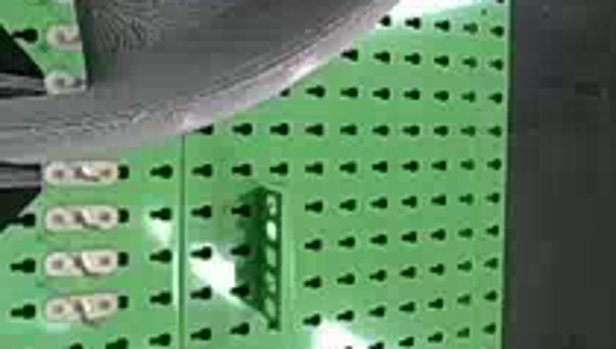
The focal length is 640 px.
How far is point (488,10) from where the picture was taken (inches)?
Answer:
About 36.3 in.
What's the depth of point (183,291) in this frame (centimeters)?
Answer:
Looks like 75.9 cm.
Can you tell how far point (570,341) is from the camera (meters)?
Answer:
The camera is 1.131 m from point (570,341).
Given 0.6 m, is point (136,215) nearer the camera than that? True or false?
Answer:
False
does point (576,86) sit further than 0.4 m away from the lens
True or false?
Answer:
True
